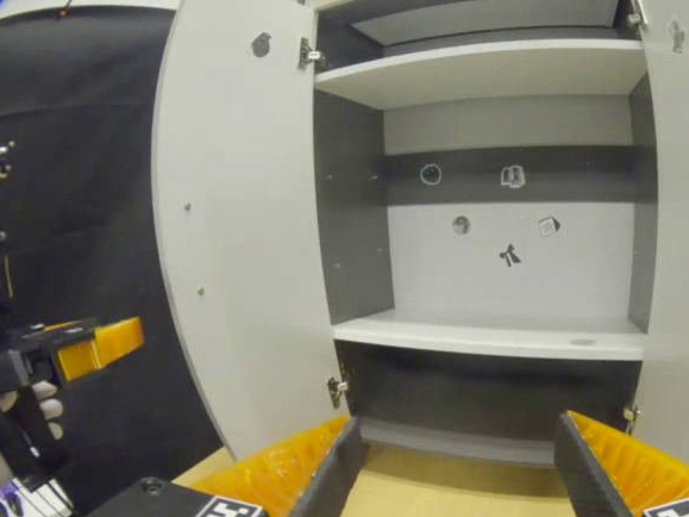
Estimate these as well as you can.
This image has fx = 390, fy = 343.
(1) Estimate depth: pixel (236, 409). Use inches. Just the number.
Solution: 18.3
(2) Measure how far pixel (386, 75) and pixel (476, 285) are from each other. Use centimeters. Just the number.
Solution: 50.6
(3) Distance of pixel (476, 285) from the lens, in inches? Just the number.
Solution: 30.1
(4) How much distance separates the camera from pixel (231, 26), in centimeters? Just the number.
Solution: 40.8
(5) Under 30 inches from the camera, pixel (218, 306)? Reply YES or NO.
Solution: YES.
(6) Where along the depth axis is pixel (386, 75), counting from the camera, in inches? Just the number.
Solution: 20.2
